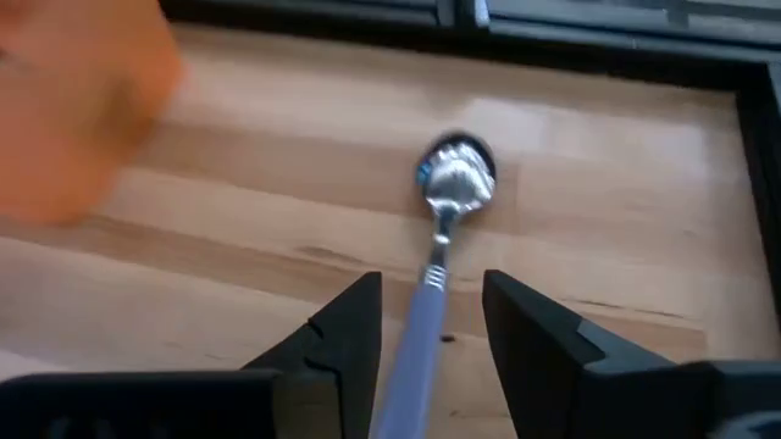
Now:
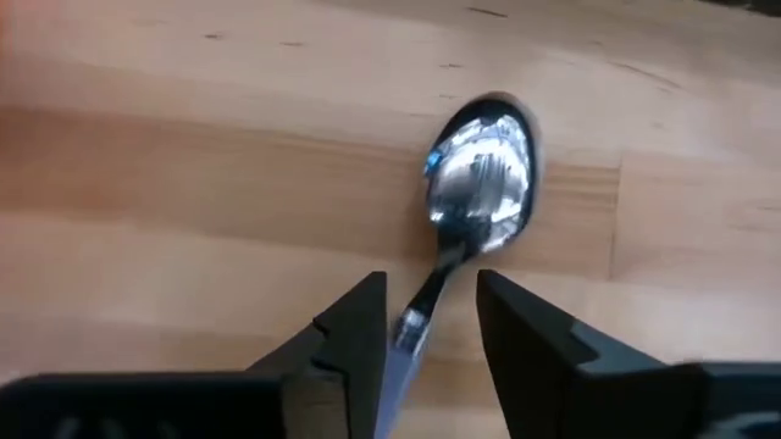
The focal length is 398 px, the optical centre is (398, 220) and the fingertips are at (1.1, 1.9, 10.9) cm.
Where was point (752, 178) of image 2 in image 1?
[629, 176]
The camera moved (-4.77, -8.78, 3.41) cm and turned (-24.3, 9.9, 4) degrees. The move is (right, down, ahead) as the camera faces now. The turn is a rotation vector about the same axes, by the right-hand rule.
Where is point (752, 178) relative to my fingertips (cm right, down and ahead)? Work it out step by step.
Match in image 1: (629, 176)
Lens distortion: small
Without the rotation = (629, 176) rotated by (24.3, -9.9, -4) degrees = (561, -19)
Parallax in y = -19 − 178 = -197 px
Pixels from centre = -19 − 220 = -239 px
Depth = (focal length × move down − pixels from centre × move ahead) ÷ parallax = (398 × (-8.78) − (-239) × 3.41) ÷ (-197) = (-3494.44 − (-814.99)) ÷ (-197) = -2679.45 ÷ (-197) = 13.6 cm
Right of the camera ≈ 12.3 cm
Down from the camera ≈ -1.5 cm
Offset = (right, down, depth) − fingertips = (12.3, -1.5, 13.6) − (1.1, 1.9, 10.9) = (11.2, -3.4, 2.7) cm
If I closed now, would that point be between the fingertips? no
